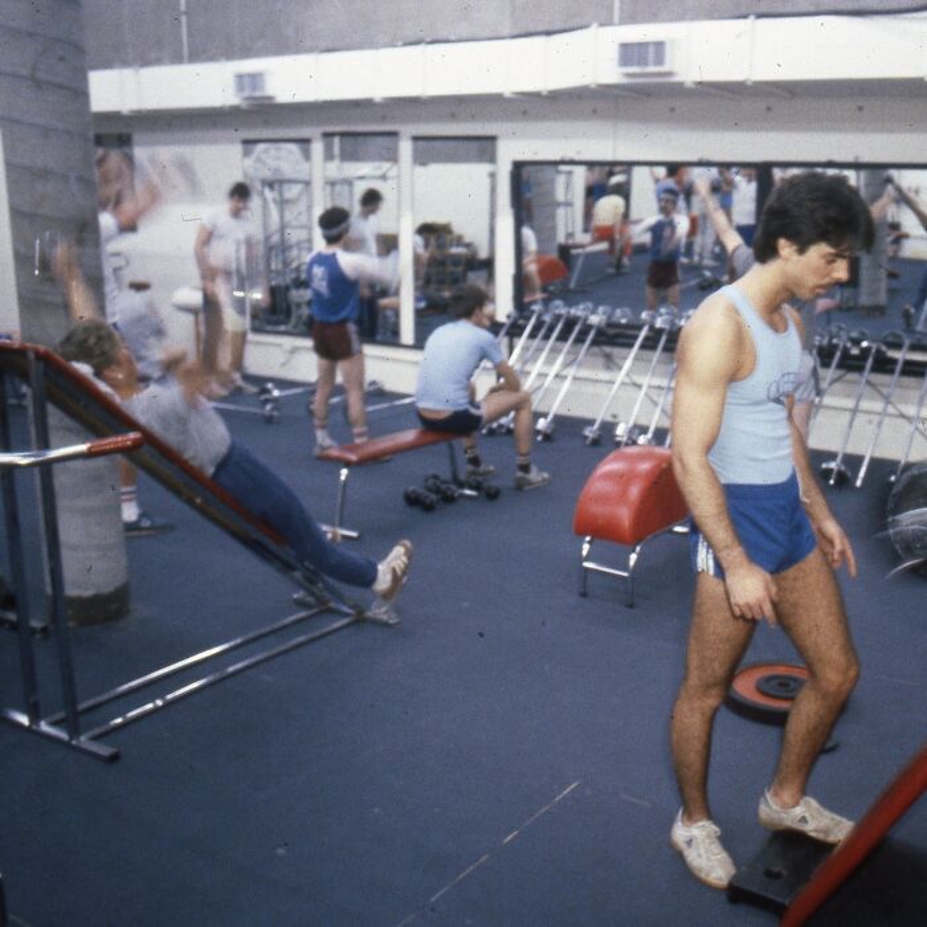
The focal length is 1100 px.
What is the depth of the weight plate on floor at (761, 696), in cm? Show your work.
Endpoints: (728, 690), (800, 690)
Real size: about 24.7 cm
Size in the image = 800 - 728 = 72 px
Distance = focal length * real size / size in the image = 1100 * 24.7 / 72 = 377.4 cm
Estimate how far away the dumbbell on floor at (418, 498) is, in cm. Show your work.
Endpoints: (402, 493), (437, 504)
Real size: about 20.2 cm
Size in the image = sqrt((437 - 402)^2 + (504 - 493)^2) = 37 px
Distance = focal length * real size / size in the image = 1100 * 20.2 / 37 = 600.5 cm
